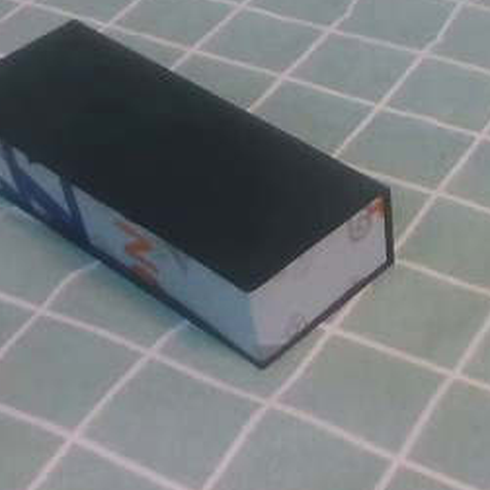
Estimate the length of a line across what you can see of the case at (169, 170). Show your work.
Physical size ≈ 7.5 cm
Edges: (107, 264), (217, 98)
Apparent size = √((217 - 107)² + (264 - 98)²) = 199 px
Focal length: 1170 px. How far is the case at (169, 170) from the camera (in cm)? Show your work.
Depth = focal length × physical size / apparent size = 1170 × 7.5 / 199 = 44.1 cm
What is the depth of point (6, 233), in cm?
45.0
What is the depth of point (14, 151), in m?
0.432
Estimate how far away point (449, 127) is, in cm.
48.9
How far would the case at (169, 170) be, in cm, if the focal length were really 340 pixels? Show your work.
Depth = focal length × physical size / apparent size = 340 × 7.5 / 199 = 12.8 cm
